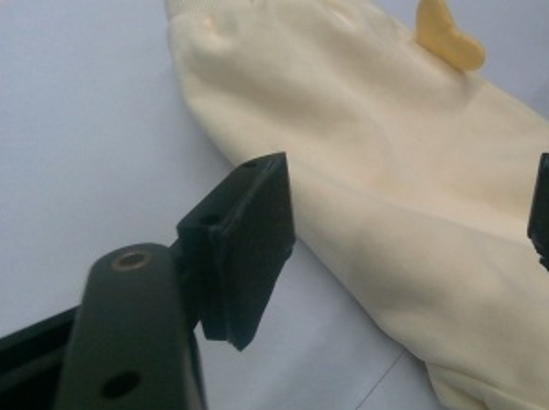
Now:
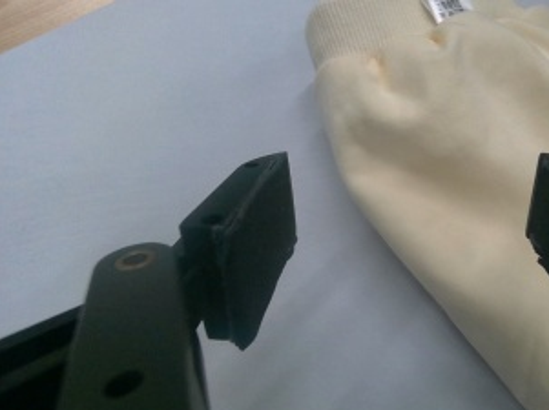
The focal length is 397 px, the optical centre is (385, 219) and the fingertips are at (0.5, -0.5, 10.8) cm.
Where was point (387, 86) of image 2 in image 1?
[215, 33]
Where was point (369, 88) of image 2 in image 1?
[200, 33]
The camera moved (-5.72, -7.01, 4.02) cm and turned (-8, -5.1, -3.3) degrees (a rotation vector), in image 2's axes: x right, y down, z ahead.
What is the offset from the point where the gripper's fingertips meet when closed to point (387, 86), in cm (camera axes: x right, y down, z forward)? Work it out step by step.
In image 1: (215, 33)
Lens distortion: small
With the camera's turn undone = (215, 33) rotated by (8, 5.1, 3.3) degrees = (257, -41)
Parallax in x = 257 - 387 = -130 px
Pixels from centre = 257 - 385 = -128 px
Depth = (focal length * move right - pixels from centre * move ahead) / parallax = (397 * (-5.72) - (-128) * 4.02) / (-130) = (-2270.84 - (-514.56)) / (-130) = -1756.28 / (-130) = 13.5 cm
Right of the camera = (x - centre x) * depth / focal length = (387 - 385) * 13.5 / 397 = 0.1 cm
Down from the camera = (y - centre y) * depth / focal length = (86 - 219) * 13.5 / 397 = -4.5 cm
From the fingertips = (right, down, depth) - fingertips = (0.1, -4.5, 13.5) - (0.5, -0.5, 10.8) = (-0.4, -4.0, 2.7) cm
If I closed now, would that point be between the fingertips? no
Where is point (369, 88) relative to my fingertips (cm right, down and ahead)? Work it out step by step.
In image 1: (200, 33)
Lens distortion: small
With the camera's turn undone = (200, 33) rotated by (8, 5.1, 3.3) degrees = (241, -41)
Parallax in y = -41 - 88 = -129 px
Pixels from centre = -41 - 219 = -260 px
Depth = (focal length * move down - pixels from centre * move ahead) / parallax = (397 * (-7.01) - (-260) * 4.02) / (-129) = (-2782.97 - (-1045.2)) / (-129) = -1737.77 / (-129) = 13.5 cm
Right of the camera = (x - centre x) * depth / focal length = (369 - 385) * 13.5 / 397 = -0.5 cm
Down from the camera = (y - centre y) * depth / focal length = (88 - 219) * 13.5 / 397 = -4.5 cm
From the fingertips = (right, down, depth) - fingertips = (-0.5, -4.5, 13.5) - (0.5, -0.5, 10.8) = (-1.0, -4.0, 2.7) cm
If I closed now, would that point be between the fingertips? no
